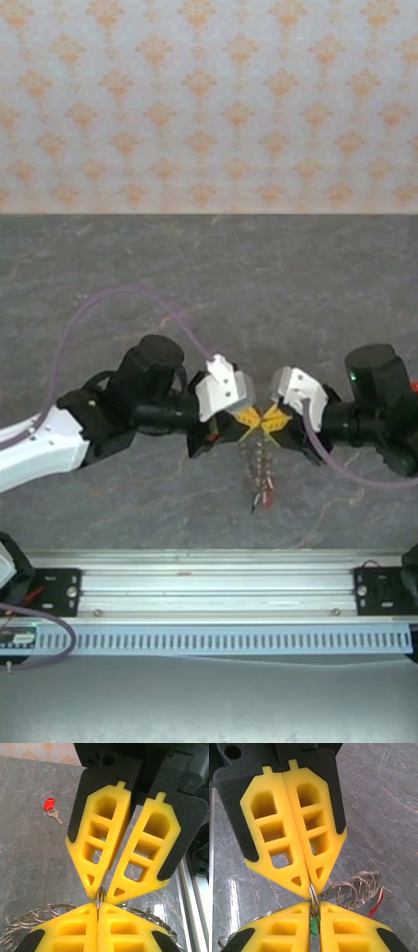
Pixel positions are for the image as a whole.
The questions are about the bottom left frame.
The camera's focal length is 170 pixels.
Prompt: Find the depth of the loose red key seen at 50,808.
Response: The loose red key seen at 50,808 sits about 15.5 inches away.

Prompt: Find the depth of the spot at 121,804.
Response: The spot at 121,804 sits about 3.3 inches away.

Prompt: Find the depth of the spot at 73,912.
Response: The spot at 73,912 sits about 3.1 inches away.

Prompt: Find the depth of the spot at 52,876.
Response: The spot at 52,876 sits about 11.4 inches away.

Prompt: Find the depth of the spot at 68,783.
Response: The spot at 68,783 sits about 18.4 inches away.

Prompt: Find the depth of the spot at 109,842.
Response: The spot at 109,842 sits about 3.5 inches away.

